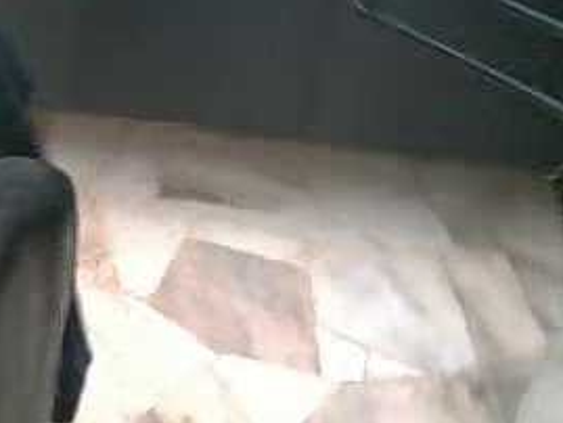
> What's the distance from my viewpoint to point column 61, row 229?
8.7 cm
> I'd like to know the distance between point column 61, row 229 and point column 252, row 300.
134.3 cm
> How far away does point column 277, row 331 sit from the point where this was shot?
136.9 cm
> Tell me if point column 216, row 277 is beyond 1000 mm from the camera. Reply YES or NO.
YES
